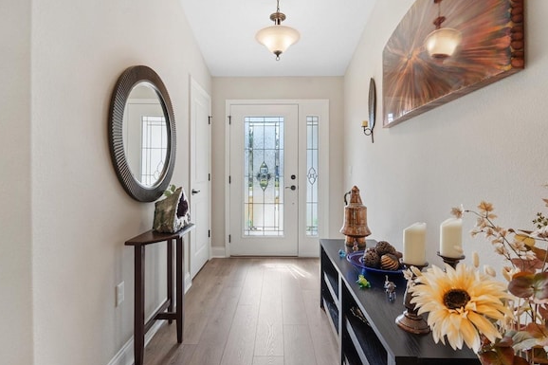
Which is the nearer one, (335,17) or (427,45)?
(427,45)

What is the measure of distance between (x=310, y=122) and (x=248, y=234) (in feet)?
5.75

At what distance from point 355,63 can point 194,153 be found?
208 centimetres

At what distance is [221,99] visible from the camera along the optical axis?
3.97 m

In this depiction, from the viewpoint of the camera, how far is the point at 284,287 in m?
2.86

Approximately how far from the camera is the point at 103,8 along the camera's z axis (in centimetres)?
154

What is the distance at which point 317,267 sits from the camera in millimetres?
3512

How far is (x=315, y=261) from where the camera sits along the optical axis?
12.4ft

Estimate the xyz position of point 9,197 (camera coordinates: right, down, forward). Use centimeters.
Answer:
(-98, 6, 108)

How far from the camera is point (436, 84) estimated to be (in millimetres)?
1348

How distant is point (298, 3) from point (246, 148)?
1.85 metres

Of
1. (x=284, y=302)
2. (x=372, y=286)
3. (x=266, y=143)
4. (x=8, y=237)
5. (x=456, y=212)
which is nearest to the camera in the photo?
(x=456, y=212)

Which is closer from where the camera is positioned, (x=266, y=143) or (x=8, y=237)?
(x=8, y=237)

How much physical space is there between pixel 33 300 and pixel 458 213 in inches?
57.1

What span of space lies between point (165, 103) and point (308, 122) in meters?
2.17

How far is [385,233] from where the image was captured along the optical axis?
2.19 metres

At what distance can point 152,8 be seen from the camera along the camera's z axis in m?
2.10

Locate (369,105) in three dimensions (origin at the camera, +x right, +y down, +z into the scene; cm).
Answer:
(87, -70, 264)

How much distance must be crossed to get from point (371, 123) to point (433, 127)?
1.12 metres

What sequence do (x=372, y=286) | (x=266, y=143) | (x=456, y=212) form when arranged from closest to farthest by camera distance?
(x=456, y=212) < (x=372, y=286) < (x=266, y=143)

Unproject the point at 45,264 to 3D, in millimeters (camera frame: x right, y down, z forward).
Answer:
(-899, 322, 1143)

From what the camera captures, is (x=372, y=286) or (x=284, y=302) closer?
(x=372, y=286)

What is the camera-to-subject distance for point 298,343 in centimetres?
190
